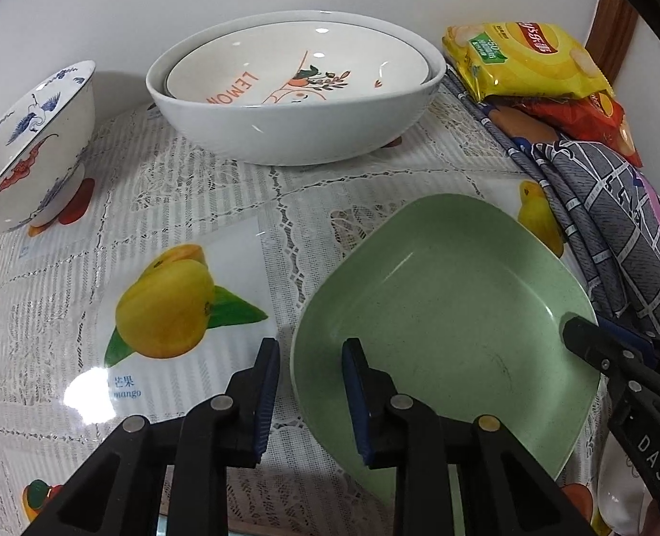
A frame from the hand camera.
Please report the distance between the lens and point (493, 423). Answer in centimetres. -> 6.6 cm
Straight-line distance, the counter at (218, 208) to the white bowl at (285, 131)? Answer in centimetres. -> 6.7 cm
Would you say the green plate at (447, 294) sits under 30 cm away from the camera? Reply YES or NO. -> YES
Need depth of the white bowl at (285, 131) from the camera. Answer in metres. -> 0.122 m
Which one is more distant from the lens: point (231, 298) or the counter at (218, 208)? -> The counter at (218, 208)
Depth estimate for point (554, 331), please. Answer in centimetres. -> 13.2 cm
